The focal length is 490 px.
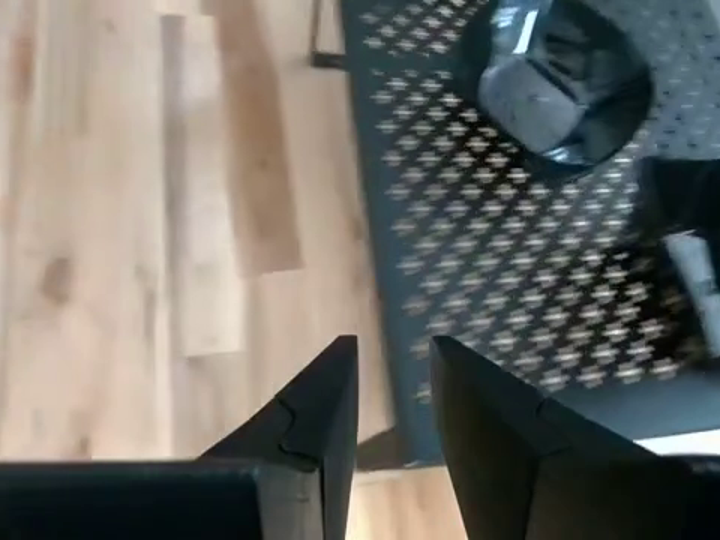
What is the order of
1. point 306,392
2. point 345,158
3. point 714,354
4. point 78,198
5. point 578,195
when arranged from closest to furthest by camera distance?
point 306,392 < point 714,354 < point 578,195 < point 78,198 < point 345,158

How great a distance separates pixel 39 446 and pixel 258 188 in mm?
202

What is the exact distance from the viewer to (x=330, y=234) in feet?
1.105

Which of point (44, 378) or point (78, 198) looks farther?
point (78, 198)

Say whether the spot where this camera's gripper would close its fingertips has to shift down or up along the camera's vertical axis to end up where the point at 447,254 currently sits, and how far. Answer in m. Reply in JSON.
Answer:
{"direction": "up", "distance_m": 0.025}

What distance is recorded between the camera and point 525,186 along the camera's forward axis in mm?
207

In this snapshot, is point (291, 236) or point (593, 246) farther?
point (291, 236)

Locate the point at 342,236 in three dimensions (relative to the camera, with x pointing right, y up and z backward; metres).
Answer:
(-0.012, 0.023, -0.338)

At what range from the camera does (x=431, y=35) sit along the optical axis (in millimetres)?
231

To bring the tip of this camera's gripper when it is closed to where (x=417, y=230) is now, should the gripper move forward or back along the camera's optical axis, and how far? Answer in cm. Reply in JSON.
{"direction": "forward", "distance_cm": 8.2}

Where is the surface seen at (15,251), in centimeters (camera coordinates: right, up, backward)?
(-21.5, 1.2, -29.7)

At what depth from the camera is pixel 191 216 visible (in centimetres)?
32.5

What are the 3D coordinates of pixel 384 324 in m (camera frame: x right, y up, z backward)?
(0.009, -0.020, -0.176)

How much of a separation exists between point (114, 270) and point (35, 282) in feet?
0.151

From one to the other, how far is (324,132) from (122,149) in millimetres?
144

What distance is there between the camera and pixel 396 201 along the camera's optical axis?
0.195 metres

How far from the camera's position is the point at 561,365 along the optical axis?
0.180m

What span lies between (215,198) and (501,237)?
0.211 metres

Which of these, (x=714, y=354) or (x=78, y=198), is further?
(x=78, y=198)

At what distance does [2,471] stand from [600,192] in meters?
0.227

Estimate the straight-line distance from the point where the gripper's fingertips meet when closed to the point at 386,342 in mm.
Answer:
65

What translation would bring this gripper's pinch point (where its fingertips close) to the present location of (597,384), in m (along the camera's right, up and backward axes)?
(0.079, -0.024, -0.071)

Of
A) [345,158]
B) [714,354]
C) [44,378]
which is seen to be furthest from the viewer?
[345,158]

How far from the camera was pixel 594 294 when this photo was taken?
7.60 inches

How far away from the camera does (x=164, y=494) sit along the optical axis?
35 mm

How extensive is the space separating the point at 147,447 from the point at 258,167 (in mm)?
196

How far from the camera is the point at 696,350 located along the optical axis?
0.620 feet
